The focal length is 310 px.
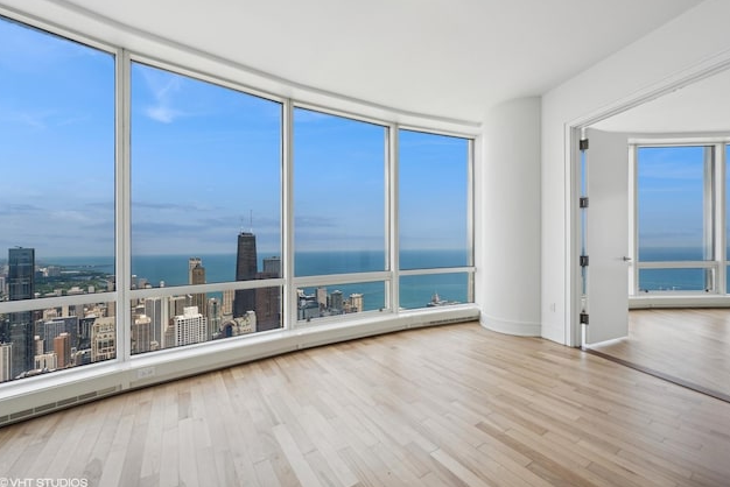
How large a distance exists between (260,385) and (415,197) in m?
3.28

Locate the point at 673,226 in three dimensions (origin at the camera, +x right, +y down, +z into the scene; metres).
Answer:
(5.41, -0.30, 5.46)

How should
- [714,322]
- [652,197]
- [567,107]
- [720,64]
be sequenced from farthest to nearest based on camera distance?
1. [652,197]
2. [714,322]
3. [567,107]
4. [720,64]

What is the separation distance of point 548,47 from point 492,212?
1992mm

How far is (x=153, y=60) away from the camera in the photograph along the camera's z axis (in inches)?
114

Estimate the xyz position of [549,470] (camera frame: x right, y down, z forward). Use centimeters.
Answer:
(98, 121, 165)

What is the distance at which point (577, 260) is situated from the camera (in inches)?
141

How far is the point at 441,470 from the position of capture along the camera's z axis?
5.48 ft

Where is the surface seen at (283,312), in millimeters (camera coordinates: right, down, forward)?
(-973, 834, 3743)

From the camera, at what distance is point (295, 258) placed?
3.82 metres

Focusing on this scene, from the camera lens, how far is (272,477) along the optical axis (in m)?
1.64

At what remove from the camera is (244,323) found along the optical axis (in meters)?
3.46

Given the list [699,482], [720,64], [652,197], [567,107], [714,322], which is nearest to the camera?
[699,482]

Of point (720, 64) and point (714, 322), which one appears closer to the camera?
point (720, 64)

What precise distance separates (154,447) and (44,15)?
10.6 feet

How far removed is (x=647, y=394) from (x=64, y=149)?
510cm

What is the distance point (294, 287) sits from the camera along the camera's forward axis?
3.79 metres

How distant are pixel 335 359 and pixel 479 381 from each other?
57.4 inches

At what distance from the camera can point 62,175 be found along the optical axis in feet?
8.39

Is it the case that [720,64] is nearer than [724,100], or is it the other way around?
[720,64]

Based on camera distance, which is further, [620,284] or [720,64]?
[620,284]

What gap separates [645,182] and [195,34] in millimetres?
7049

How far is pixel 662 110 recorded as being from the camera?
4234 millimetres
